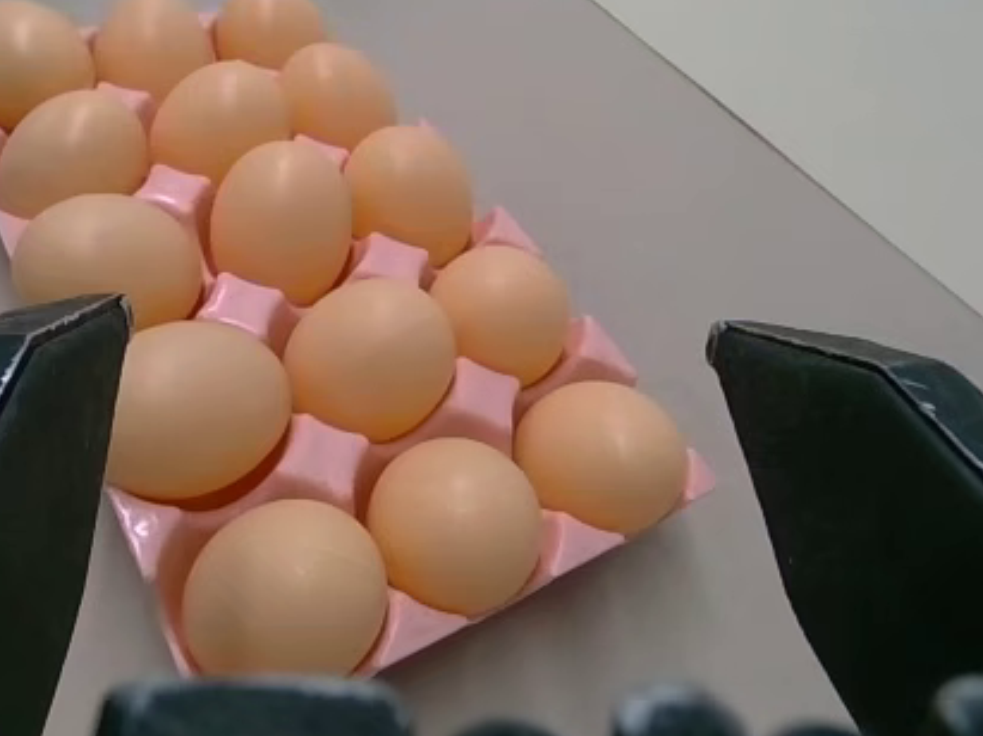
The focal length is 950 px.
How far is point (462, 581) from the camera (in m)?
0.20
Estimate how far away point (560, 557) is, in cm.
21.7
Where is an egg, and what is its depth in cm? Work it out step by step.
Location: (288, 584)
Edge pixels: (185, 587), (386, 587)
Span in pixels = 386 − 185 = 201 px
Actual span ≈ 4.1 cm
Distance = focal length × actual span ÷ span in pixels = 950 × 4.1 ÷ 201 = 19.4 cm
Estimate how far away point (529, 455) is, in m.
0.23
